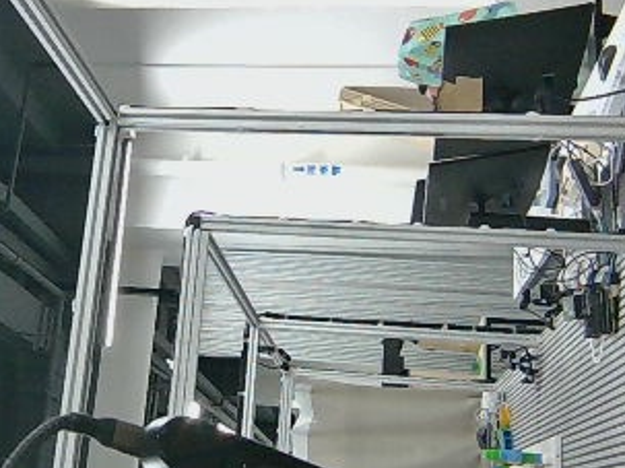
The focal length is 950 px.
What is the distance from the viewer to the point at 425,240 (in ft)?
7.290

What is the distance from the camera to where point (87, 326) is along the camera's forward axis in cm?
146.8

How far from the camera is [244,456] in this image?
1.161 ft

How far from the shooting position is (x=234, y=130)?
153.4 cm

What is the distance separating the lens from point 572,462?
254.0 cm

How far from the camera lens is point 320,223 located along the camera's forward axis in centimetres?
221.6

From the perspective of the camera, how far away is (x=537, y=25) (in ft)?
7.275
